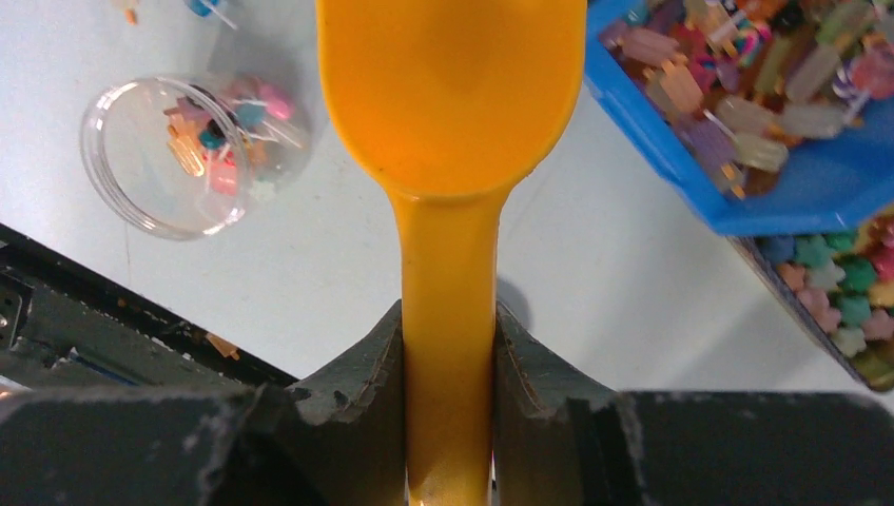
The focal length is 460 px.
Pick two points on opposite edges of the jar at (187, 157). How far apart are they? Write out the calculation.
Actual size: about 12.7 cm
Opposite edges: (83, 160), (308, 155)
Apparent size = sqrt((308 - 83)^2 + (160 - 155)^2) = 225 px
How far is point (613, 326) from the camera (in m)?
0.358
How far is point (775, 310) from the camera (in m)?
0.345
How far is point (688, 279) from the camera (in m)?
0.339
